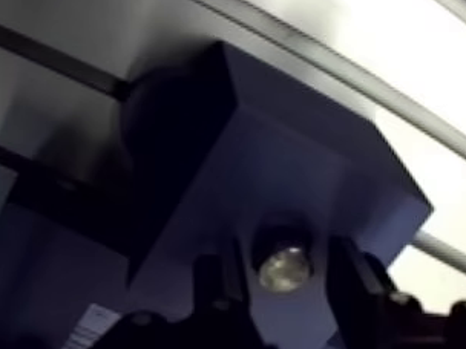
width across the silvery steel bolt (centimeters): 1.6
